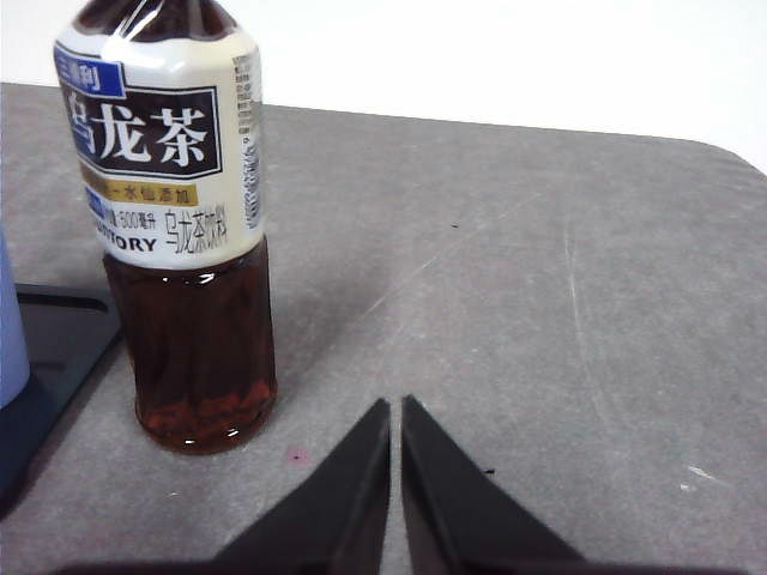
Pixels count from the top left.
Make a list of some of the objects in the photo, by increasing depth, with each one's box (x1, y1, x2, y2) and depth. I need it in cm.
brown tea bottle: [54, 0, 277, 453]; 15.8 cm
blue plastic object: [0, 228, 30, 408]; 24.8 cm
black tray: [0, 284, 120, 514]; 29.6 cm

